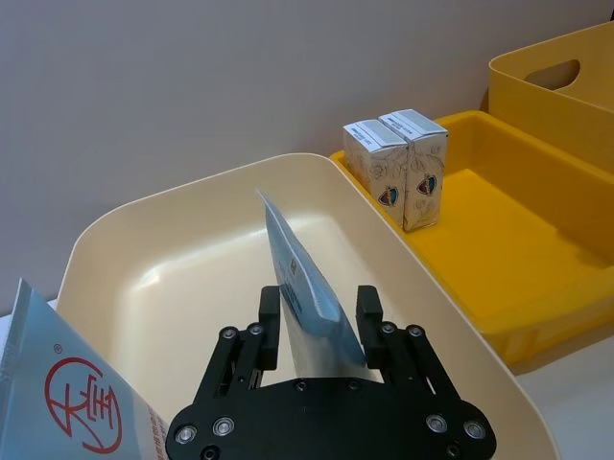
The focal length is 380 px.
(1) The cream tub at pixel column 194, row 187 is how far from the camera in cm? Roughly is fine. Don't use digits.
Solution: thirty-eight centimetres
(2) Kindly provide the distance between the upright squeeze tube at pixel column 298, row 260 and the yellow tray at pixel column 518, row 220. In cm, please. Roughly is fine. Don't use digits.
Solution: thirty centimetres
(3) Report the depth value at the upright squeeze tube at pixel column 298, row 260. In cm, please. Roughly is fine. Don't use digits.
Solution: fifteen centimetres
(4) Please tell me whether the yellow tray at pixel column 518, row 220 or the spot at pixel column 372, row 236 is farther from the camera.
Solution: the yellow tray at pixel column 518, row 220
(5) Estimate the distance from the camera to the spot at pixel column 562, row 260. In cm, please. Roughly is fine. Don't use digits.
Solution: thirty-two centimetres
(6) how far the spot at pixel column 187, row 102 from the cream tub at pixel column 194, row 187
In cm, please. Roughly is fine. Don't use digits.
Solution: eight centimetres
(7) What's the camera's distance to the spot at pixel column 75, row 344 in cm? Roughly is fine. Don't use digits.
Solution: fifteen centimetres
